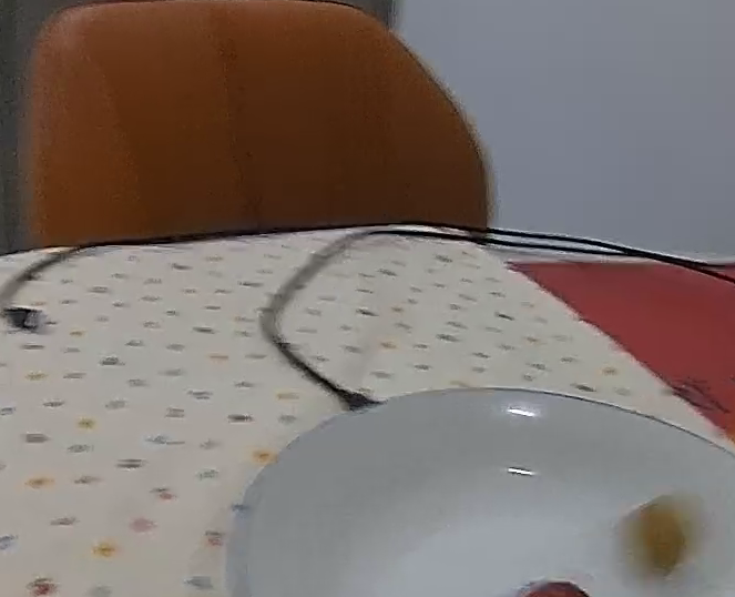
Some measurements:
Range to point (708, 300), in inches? 22.2
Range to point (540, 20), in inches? 52.2
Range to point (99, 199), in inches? 21.8
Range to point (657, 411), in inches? 15.4
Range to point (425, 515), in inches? 11.1
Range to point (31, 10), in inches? 56.9
